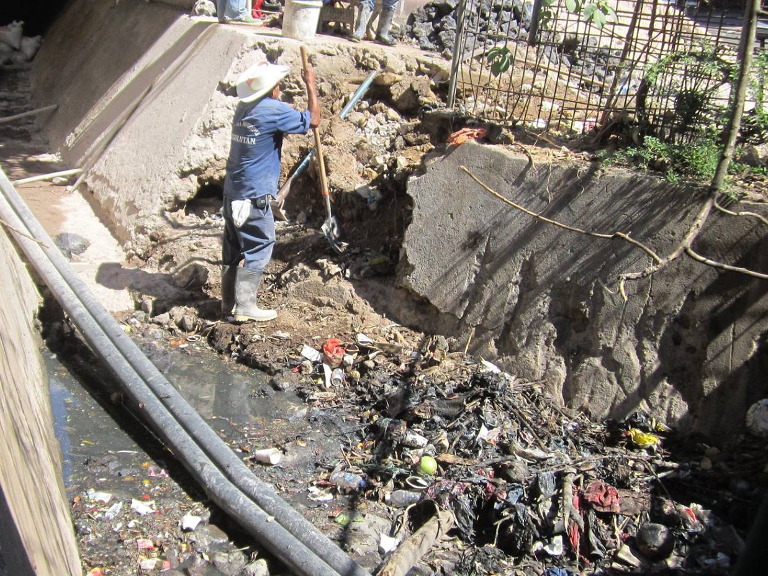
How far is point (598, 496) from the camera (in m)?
4.91
